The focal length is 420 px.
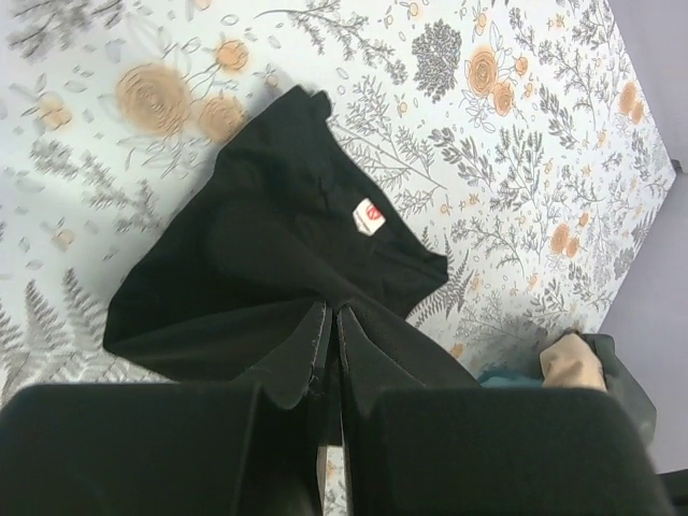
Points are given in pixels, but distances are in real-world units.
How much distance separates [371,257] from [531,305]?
29.6 centimetres

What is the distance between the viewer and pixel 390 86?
1.081 ft

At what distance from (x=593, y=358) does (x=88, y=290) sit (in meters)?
0.51

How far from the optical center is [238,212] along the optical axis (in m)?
0.27

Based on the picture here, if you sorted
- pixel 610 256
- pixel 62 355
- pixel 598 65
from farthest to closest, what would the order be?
1. pixel 610 256
2. pixel 598 65
3. pixel 62 355

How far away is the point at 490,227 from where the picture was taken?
1.474 ft

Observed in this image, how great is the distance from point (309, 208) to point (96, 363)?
0.569 feet

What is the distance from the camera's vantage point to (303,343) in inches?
4.11

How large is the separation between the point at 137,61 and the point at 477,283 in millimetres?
378

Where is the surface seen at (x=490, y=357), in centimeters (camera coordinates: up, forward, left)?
(-11.8, 52.1, -19.3)

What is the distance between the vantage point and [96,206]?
24.0 centimetres

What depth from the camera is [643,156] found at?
0.61 m

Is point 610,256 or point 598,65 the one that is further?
point 610,256

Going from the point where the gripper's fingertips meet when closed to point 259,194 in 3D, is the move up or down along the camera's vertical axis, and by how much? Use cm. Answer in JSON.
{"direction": "up", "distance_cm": 6.3}

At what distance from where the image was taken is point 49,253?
0.765ft

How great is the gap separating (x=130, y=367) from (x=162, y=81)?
7.09 inches

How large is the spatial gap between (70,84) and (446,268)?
12.59 inches

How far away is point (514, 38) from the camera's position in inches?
15.46

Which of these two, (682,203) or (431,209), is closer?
(431,209)

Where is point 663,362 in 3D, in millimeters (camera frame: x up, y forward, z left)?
(-156, 645, -509)

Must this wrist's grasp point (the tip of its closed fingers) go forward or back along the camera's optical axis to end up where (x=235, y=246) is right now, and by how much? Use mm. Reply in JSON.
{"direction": "forward", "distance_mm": 108}

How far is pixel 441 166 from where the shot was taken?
0.38m

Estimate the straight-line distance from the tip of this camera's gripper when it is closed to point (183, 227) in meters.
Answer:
0.15

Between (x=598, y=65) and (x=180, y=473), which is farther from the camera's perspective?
(x=598, y=65)

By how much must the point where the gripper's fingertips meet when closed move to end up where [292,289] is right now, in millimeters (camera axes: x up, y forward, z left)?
(3, 86, 22)

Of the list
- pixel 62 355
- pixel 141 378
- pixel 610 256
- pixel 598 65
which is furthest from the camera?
pixel 610 256

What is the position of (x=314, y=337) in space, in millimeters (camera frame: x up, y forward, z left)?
(-19, 109, 5)
